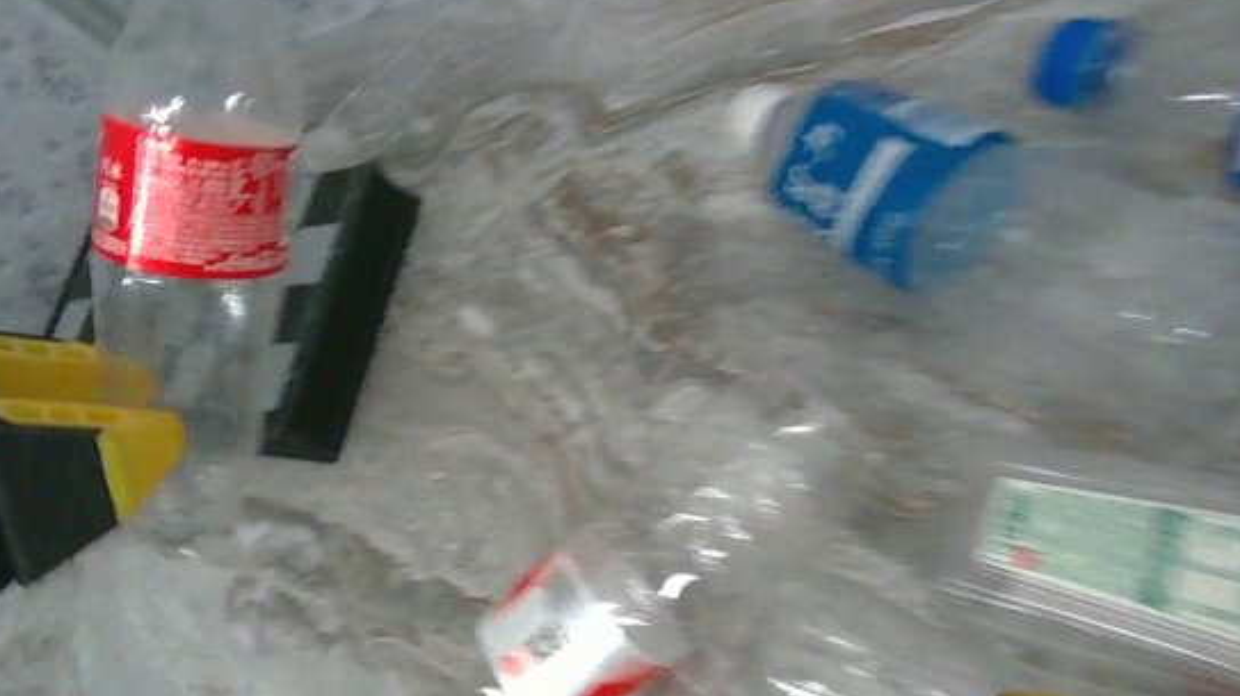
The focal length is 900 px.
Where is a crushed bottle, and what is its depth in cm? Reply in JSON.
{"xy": [565, 646], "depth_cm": 31.6}
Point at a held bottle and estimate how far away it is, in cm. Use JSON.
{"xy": [192, 179], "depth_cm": 27.9}
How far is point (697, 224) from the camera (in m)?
0.432
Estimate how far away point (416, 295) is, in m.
0.534
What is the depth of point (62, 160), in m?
0.789
